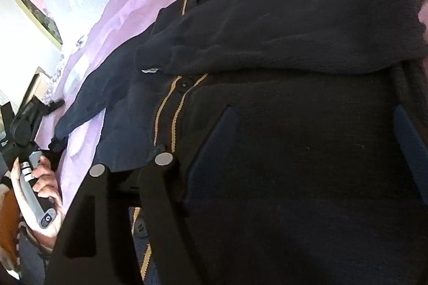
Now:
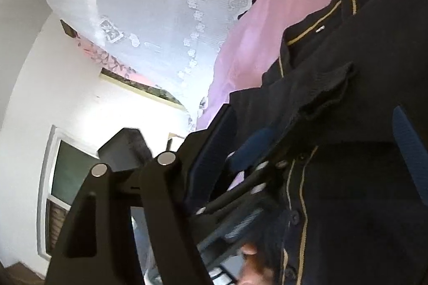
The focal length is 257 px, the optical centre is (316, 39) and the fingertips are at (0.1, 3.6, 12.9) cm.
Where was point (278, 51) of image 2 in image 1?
out of view
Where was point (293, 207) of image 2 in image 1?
[159, 141]
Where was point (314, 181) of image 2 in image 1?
[192, 108]
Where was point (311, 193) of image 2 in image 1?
[187, 123]
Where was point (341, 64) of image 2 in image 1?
[255, 2]
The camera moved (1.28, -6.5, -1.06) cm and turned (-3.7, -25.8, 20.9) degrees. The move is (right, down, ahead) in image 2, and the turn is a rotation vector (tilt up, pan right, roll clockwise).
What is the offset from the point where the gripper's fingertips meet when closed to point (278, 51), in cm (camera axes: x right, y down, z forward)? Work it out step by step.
Match in image 1: out of view, so can't triangulate
Depth ≈ 39.1 cm
Right of the camera = (x - centre x) · depth / focal length = (278 - 316) · 39.1 / 257 = -5.8 cm
Down from the camera = (y - centre y) · depth / focal length = (51 - 39) · 39.1 / 257 = 1.8 cm
Offset = (right, down, depth) - fingertips = (-5.8, 1.8, 39.1) - (0.1, 3.6, 12.9) = (-5.9, -1.8, 26.2) cm
If I closed now, would that point be between the fingertips? no
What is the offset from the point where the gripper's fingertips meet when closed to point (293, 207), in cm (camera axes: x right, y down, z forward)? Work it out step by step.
Match in image 1: (159, 141)
Lens distortion: too large to triangulate
Depth ≈ 19.0 cm
Right of the camera ≈ -2.0 cm
Down from the camera ≈ 14.8 cm
Offset = (right, down, depth) - fingertips = (-2.0, 14.8, 19.0) - (0.1, 3.6, 12.9) = (-2.1, 11.2, 6.1) cm
If I closed now, would that point be between the fingertips? no
